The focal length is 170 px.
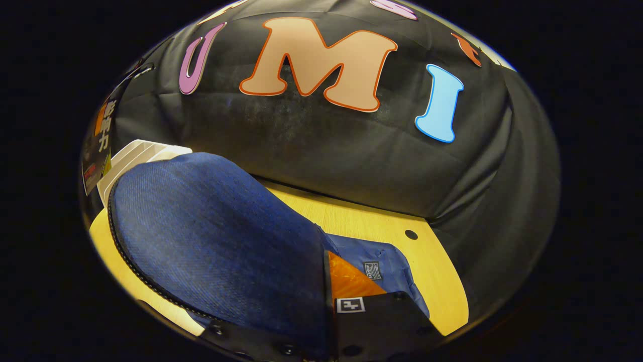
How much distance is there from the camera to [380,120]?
1.224ft

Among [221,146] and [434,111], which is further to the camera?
[221,146]

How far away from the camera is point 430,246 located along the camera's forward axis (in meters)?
0.42

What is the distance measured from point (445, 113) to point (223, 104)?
0.66m

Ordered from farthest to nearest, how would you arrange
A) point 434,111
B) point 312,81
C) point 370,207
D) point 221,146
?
point 370,207 > point 221,146 > point 434,111 > point 312,81

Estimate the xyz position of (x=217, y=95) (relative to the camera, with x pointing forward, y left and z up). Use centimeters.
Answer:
(31.8, 30.1, 29.4)

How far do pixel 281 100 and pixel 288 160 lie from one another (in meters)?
0.19

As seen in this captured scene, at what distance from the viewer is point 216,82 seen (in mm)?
290

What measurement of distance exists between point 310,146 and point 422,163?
1.139 ft

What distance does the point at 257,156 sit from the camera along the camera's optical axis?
44.2 cm

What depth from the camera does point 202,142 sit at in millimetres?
414

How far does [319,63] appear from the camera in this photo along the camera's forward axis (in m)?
0.28

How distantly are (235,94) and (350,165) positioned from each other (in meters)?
0.40

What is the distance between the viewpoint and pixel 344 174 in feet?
1.52

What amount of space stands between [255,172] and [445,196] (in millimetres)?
703

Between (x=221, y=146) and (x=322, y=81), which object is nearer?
(x=322, y=81)

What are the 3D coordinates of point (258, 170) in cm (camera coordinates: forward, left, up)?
(47.4, 19.8, 5.4)

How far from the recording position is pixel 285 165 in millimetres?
455

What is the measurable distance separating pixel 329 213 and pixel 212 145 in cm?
45.7

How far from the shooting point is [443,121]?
14.01 inches

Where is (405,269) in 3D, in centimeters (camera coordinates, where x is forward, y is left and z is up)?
(27.6, -18.4, -21.1)

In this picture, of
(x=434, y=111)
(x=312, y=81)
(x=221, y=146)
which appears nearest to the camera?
(x=312, y=81)

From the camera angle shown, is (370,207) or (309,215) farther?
(370,207)
